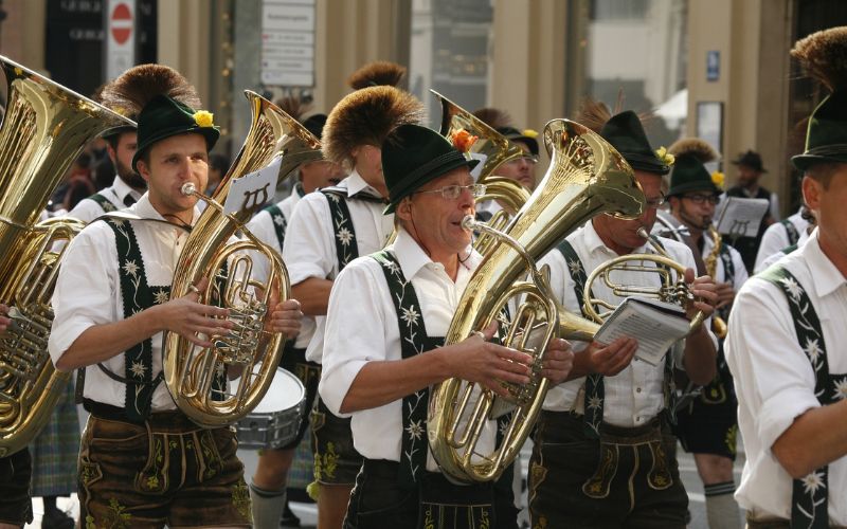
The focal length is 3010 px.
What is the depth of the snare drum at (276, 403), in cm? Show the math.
Edges: (296, 375), (240, 448)
Real size ≈ 36.8 cm
Size in pixels = sqrt((296 - 240)^2 + (448 - 375)^2) = 92 px
Depth = focal length * real size / size in pixels = 3010 * 36.8 / 92 = 1204.0 cm
